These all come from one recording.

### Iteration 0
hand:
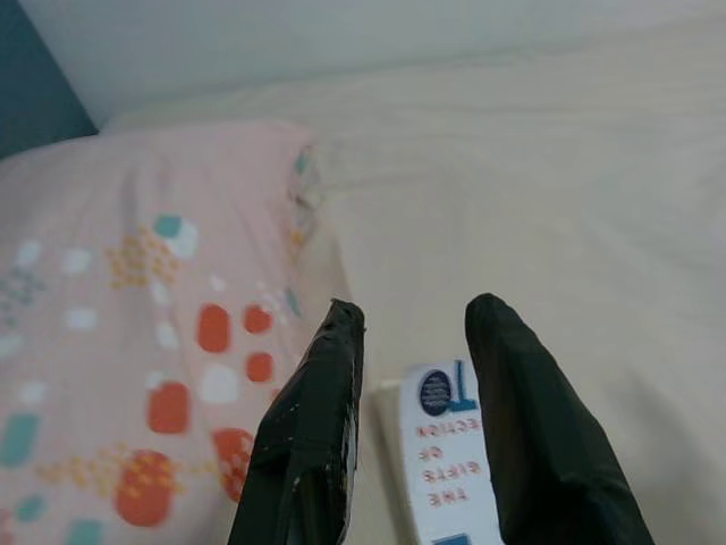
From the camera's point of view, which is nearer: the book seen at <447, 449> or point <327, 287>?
book seen at <447, 449>
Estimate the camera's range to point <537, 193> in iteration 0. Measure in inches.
21.5

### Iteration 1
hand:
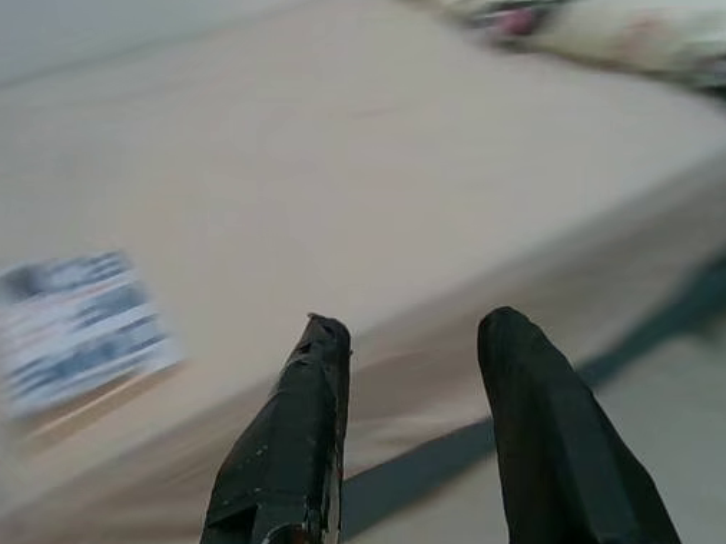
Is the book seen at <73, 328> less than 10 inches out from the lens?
No.

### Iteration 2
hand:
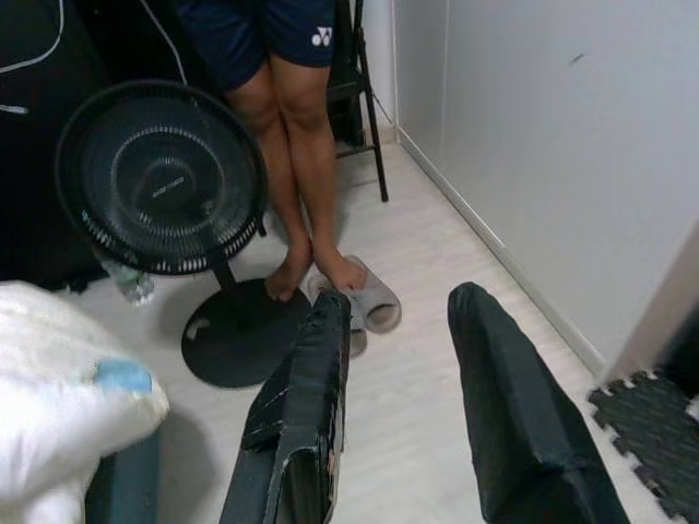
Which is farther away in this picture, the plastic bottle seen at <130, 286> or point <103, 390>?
plastic bottle seen at <130, 286>
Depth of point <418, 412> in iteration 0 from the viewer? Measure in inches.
13.1
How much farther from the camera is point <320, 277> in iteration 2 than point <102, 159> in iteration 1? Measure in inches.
15.1
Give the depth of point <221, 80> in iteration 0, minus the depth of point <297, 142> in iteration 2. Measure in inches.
-9.4
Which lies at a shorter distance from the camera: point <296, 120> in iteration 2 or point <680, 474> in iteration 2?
point <680, 474> in iteration 2
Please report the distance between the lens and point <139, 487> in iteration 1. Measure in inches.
20.3
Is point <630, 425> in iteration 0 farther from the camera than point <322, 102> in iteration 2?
No.
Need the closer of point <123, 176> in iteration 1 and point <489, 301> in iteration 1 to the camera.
point <489, 301> in iteration 1
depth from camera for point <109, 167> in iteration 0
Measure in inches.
15.6
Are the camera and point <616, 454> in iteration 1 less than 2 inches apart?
No.
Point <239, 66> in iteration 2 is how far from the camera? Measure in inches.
34.9
